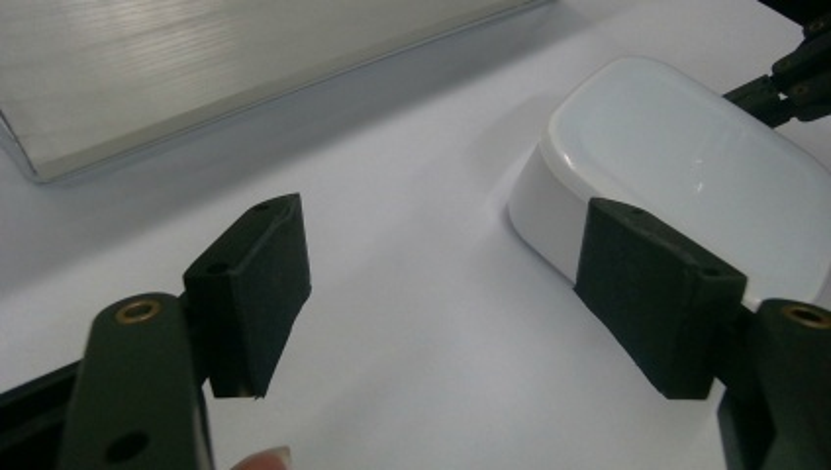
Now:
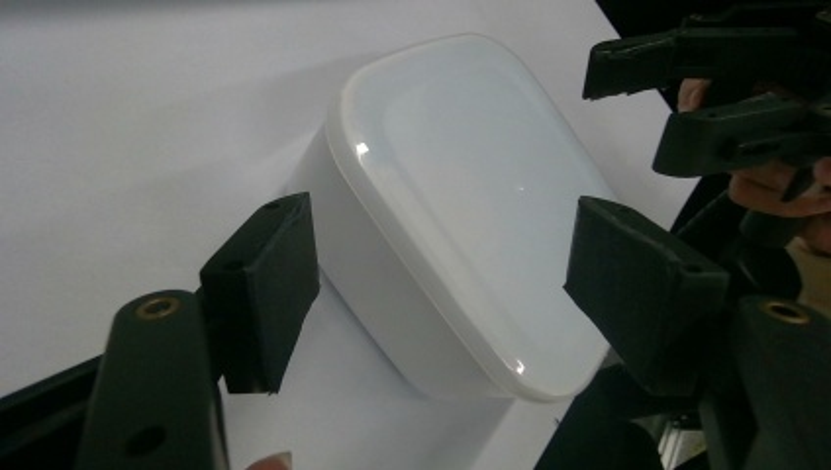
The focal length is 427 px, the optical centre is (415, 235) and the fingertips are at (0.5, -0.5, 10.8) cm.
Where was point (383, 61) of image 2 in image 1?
[568, 94]
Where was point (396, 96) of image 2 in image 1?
[584, 116]
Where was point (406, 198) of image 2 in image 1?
[609, 186]
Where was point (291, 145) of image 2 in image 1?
[507, 174]
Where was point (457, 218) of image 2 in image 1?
[652, 196]
